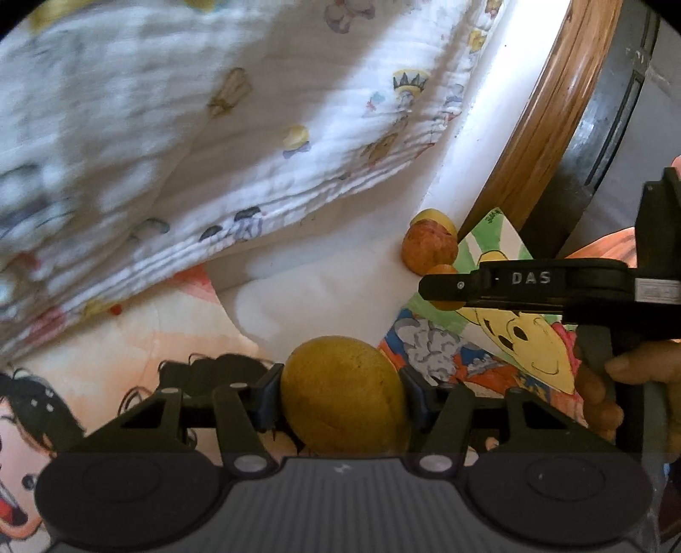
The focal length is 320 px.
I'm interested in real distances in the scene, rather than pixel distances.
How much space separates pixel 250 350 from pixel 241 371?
0.017m

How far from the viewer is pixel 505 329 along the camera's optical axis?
338 millimetres

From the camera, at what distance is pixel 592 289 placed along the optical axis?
12.0 centimetres

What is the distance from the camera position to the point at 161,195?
0.100 meters

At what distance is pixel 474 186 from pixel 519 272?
0.301m

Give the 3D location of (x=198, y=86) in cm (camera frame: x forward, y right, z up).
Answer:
(7.5, -4.5, 6.6)

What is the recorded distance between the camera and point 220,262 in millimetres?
189

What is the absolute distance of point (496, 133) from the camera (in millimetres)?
354

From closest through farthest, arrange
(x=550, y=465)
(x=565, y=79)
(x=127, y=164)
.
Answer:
(x=550, y=465) → (x=127, y=164) → (x=565, y=79)

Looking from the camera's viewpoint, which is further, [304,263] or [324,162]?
[304,263]

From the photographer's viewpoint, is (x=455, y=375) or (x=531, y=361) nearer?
(x=455, y=375)

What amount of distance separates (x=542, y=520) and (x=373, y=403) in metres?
0.083

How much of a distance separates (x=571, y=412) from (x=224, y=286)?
11.97 inches

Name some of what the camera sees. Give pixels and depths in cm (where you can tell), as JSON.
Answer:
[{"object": "orange", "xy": [442, 270]}, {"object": "large yellow-brown fruit", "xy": [344, 393], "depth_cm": 11.8}, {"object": "folded white printed cloth", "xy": [212, 149], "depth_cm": 10.7}]

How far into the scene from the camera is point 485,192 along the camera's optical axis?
0.388 meters

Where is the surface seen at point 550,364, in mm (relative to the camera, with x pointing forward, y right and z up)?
(318, 252, -84)

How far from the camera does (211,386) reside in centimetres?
14.8

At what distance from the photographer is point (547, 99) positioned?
0.292 m
